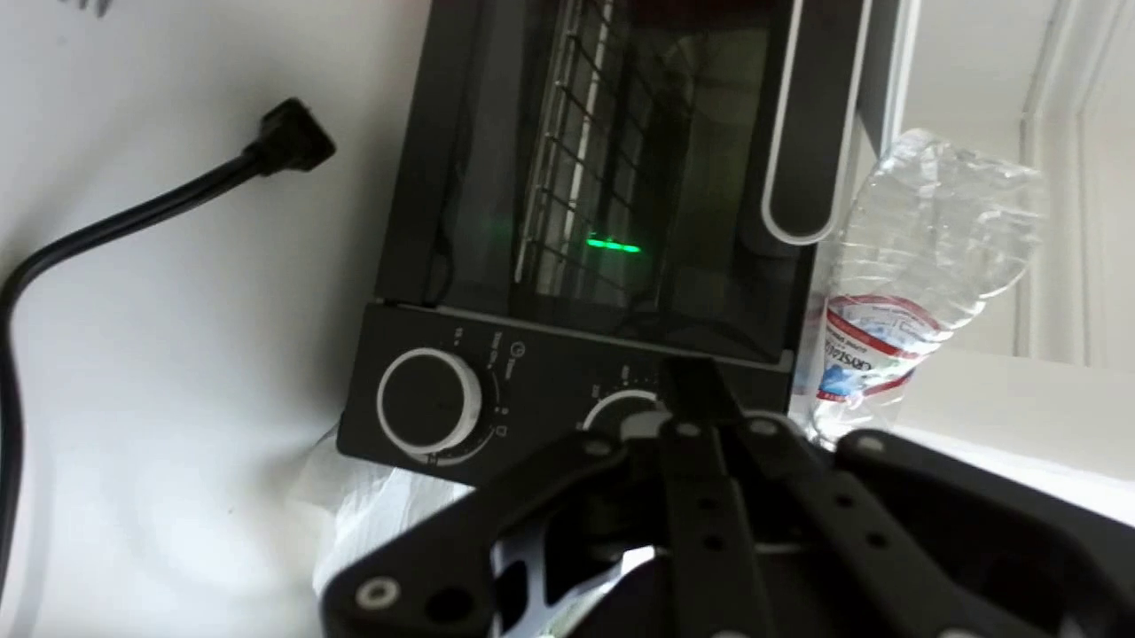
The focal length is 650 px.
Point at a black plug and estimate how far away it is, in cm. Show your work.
Location: (293, 144)
Edges: (266, 115), (306, 171)
Size in pixels = sqrt((306 - 266)**2 + (171 - 115)**2) = 69 px
Physical size ~ 2.4 cm
Depth = focal length * physical size / size in pixels = 650 * 2.4 / 69 = 22.6 cm
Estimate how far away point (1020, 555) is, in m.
0.10
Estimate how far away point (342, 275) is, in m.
0.31
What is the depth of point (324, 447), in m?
0.31
